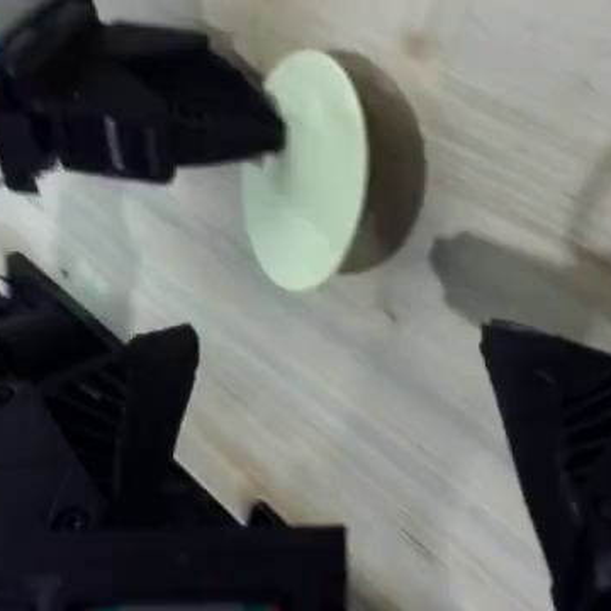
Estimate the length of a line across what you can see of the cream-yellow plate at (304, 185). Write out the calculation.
True size ~ 11.3 cm
Opposite edges: (305, 51), (305, 289)
Apparent size = 289 - 51 = 238 px
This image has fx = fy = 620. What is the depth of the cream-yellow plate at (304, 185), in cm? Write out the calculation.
Distance from the camera = focal length * true size / apparent size = 620 * 11.3 / 238 = 29.4 cm
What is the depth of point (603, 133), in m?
0.24
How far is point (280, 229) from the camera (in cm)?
32.7
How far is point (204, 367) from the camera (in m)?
0.45
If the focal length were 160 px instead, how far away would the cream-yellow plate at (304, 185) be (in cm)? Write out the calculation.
Distance from the camera = focal length * true size / apparent size = 160 * 11.3 / 238 = 7.6 cm
